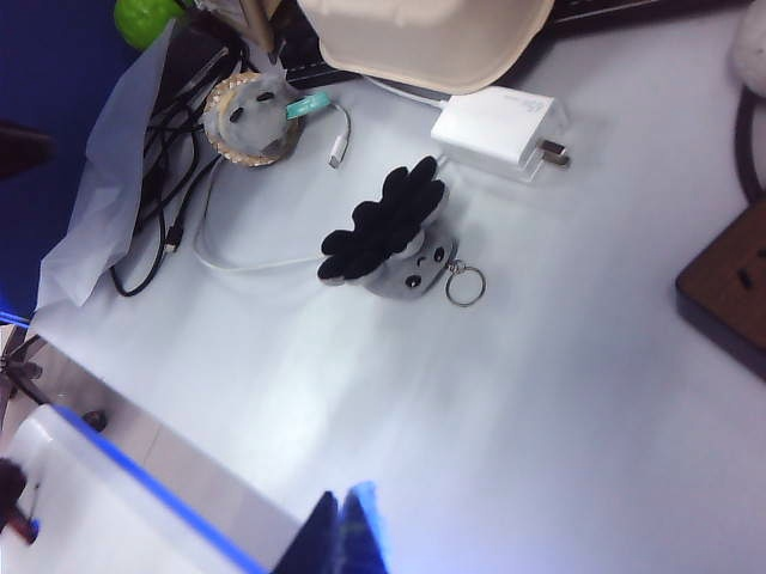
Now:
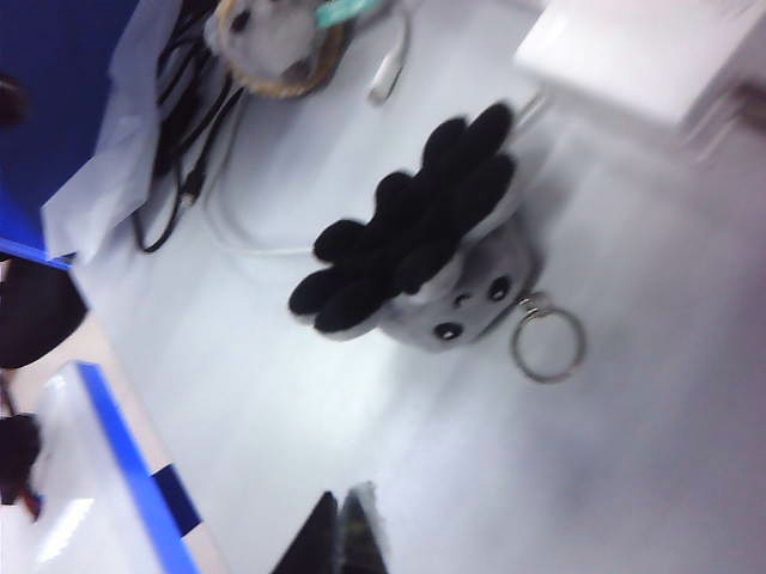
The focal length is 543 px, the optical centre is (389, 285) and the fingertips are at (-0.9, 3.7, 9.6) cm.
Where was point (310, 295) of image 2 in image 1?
[334, 267]
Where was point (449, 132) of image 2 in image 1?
[398, 174]
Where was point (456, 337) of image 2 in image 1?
[417, 286]
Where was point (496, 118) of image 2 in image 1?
[428, 164]
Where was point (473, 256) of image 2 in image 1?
[426, 234]
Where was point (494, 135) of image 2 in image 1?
[428, 172]
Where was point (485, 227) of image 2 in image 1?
[431, 218]
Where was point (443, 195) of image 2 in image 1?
[404, 203]
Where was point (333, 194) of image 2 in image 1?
[305, 227]
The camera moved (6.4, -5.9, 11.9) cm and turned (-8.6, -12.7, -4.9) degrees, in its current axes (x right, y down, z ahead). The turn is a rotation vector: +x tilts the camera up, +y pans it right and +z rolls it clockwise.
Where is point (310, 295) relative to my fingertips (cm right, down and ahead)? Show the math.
Match in image 1: (334, 267)
Lens distortion: small
Without the rotation = (334, 267) rotated by (8.6, 12.7, 4.9) degrees = (460, 184)
Shift in x = 460 - 310 = 150 px
Pixels from centre = 460 - 389 = 71 px
Depth = (focal length * move right - pixels from centre * move ahead) / shift = (543 * 6.4 - 71 * 11.9) / 150 = (3475.2 - 844.9) / 150 = 2630.3 / 150 = 17.5 cm
Right of the camera = (x - centre x) * depth / focal length = (310 - 389) * 17.5 / 543 = -2.5 cm
Down from the camera = (y - centre y) * depth / focal length = (295 - 285) * 17.5 / 543 = 0.3 cm
Offset = (right, down, depth) - fingertips = (-2.5, 0.3, 17.5) - (-0.9, 3.7, 9.6) = (-1.6, -3.4, 7.9) cm
Between the fingers? no
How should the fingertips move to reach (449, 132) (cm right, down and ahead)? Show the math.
Match in image 1: (398, 174)
Lens distortion: small
Without the rotation = (398, 174) rotated by (8.6, 12.7, 4.9) degrees = (538, 87)
Shift in x = 538 - 449 = 89 px
Pixels from centre = 538 - 389 = 149 px
Depth = (focal length * move right - pixels from centre * move ahead) / shift = (543 * 6.4 - 149 * 11.9) / 89 = (3475.2 - 1773.1) / 89 = 1702.1 / 89 = 19.1 cm
Right of the camera = (x - centre x) * depth / focal length = (449 - 389) * 19.1 / 543 = 2.1 cm
Down from the camera = (y - centre y) * depth / focal length = (132 - 285) * 19.1 / 543 = -5.4 cm
Offset = (right, down, depth) - fingertips = (2.1, -5.4, 19.1) - (-0.9, 3.7, 9.6) = (3.0, -9.1, 9.5) cm
Between the fingers? no
